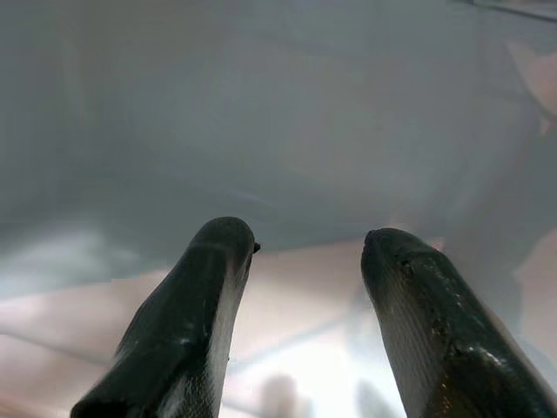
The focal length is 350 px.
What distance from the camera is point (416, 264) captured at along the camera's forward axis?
7.1 centimetres

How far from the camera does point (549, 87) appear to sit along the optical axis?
0.621ft

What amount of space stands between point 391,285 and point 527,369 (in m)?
0.03

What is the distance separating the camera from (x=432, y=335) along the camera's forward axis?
0.204 ft

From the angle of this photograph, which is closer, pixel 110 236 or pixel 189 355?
pixel 189 355

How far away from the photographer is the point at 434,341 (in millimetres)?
62

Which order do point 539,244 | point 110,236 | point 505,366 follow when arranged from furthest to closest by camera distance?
1. point 110,236
2. point 539,244
3. point 505,366

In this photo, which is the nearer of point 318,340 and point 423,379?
point 423,379

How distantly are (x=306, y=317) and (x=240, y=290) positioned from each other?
13.2cm

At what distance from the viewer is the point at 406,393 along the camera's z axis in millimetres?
75

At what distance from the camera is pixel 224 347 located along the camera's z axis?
0.241 feet

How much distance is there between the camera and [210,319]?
0.203 feet

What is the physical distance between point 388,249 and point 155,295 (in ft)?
0.17

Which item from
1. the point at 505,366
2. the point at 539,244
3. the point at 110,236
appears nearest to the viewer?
the point at 505,366

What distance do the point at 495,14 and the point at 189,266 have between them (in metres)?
0.21

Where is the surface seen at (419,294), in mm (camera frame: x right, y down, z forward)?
(27, 17, 66)

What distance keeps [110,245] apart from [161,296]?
204 millimetres

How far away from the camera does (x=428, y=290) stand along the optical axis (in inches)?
2.56

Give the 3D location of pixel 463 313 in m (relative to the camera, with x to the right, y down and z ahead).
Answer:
(0.032, 0.018, 0.060)

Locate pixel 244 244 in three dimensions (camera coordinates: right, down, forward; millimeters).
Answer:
(-8, 10, 91)

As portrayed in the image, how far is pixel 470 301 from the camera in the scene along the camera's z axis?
6.2 centimetres

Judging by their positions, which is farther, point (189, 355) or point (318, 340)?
point (318, 340)

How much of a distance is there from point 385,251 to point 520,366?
0.03 m
